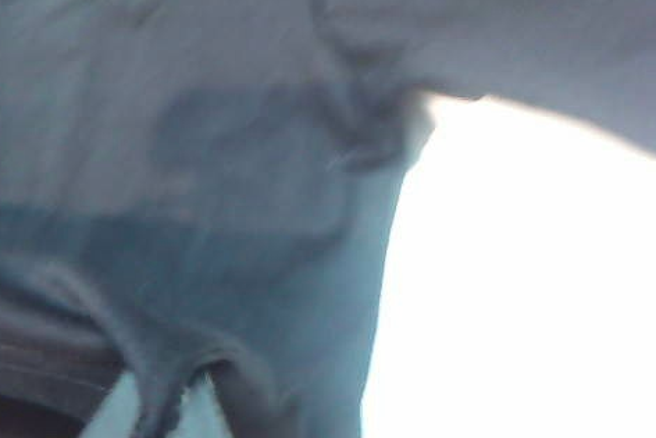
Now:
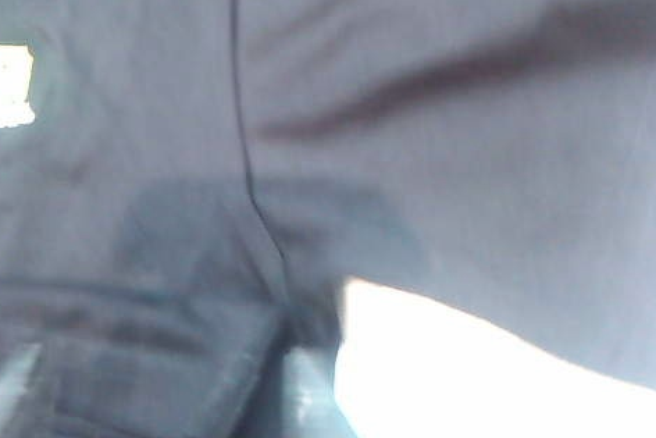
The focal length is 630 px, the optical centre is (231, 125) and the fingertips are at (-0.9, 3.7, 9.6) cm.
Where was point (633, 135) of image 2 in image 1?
out of view
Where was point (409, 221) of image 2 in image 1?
[496, 37]
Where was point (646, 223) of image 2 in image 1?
out of view
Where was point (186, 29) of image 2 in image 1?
out of view
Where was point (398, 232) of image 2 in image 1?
[482, 48]
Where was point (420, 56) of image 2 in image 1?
out of view
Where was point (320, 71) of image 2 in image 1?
out of view
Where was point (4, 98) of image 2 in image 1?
out of view
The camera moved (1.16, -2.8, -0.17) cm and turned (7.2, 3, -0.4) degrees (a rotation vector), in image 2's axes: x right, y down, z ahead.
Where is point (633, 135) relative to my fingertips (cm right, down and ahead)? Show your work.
Match in image 1: out of view, so can't triangulate
Estimated depth ≈ 16.3 cm
Right of the camera = (x − centre x) × depth / focal length = (633 − 231) × 16.3 / 630 = 10.4 cm
Down from the camera = (y − centre y) × depth / focal length = (135 − 125) × 16.3 / 630 = 0.3 cm
From the fingertips = (right, down, depth) − fingertips = (10.4, 0.3, 16.3) − (-0.9, 3.7, 9.6) = (11.3, -3.4, 6.7) cm
Between the fingers? no
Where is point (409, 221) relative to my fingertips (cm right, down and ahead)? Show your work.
Match in image 1: (496, 37)
Lens distortion: small
With the camera's turn undone = (496, 37) rotated by (-7.2, -3, 0.4) degrees = (456, 119)
Disparity in y = 119 − 221 = -102 px
Pixels from centre = 119 − 125 = -6 px
Depth = (focal length × move down − pixels from centre × move ahead) / disparity = (630 × (-2.8) − (-6) × (-0.17)) / (-102) = (-1764 − 1.02) / (-102) = -1765.02 / (-102) = 17.3 cm
Right of the camera = (x − centre x) × depth / focal length = (409 − 231) × 17.3 / 630 = 4.9 cm
Down from the camera = (y − centre y) × depth / focal length = (221 − 125) × 17.3 / 630 = 2.6 cm
From the fingertips = (right, down, depth) − fingertips = (4.9, 2.6, 17.3) − (-0.9, 3.7, 9.6) = (5.8, -1.1, 7.7) cm
Between the fingers? no
